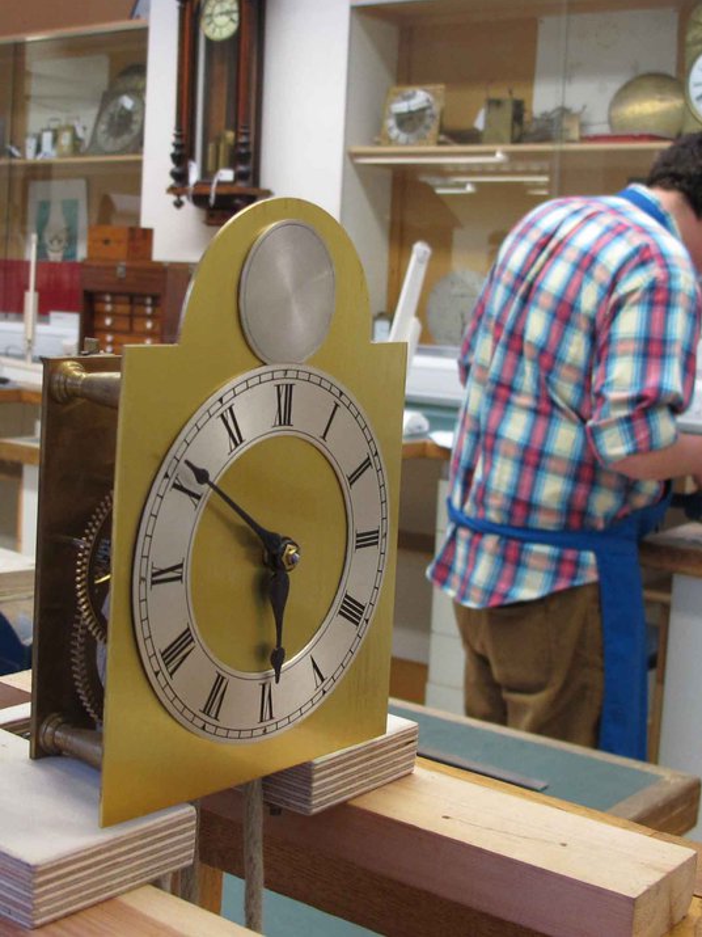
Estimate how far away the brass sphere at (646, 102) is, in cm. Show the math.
Endpoints: (609, 105), (684, 105)
Actual span ≈ 24.9 cm
Apparent span = 684 - 609 = 75 px
Focal length ≈ 1310 px
Distance = focal length · actual span / apparent span = 1310 · 24.9 / 75 = 434.9 cm
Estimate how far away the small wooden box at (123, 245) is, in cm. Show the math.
Endpoints: (86, 242), (153, 244)
Actual span ≈ 24.2 cm
Apparent span = √((153 - 86)² + (244 - 242)²) = 67 px
Distance = focal length · actual span / apparent span = 1310 · 24.2 / 67 = 473.2 cm
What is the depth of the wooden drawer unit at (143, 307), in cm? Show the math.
Endpoints: (80, 302), (184, 302)
Actual span ≈ 32.6 cm
Apparent span = 184 - 80 = 104 px
Distance = focal length · actual span / apparent span = 1310 · 32.6 / 104 = 410.6 cm
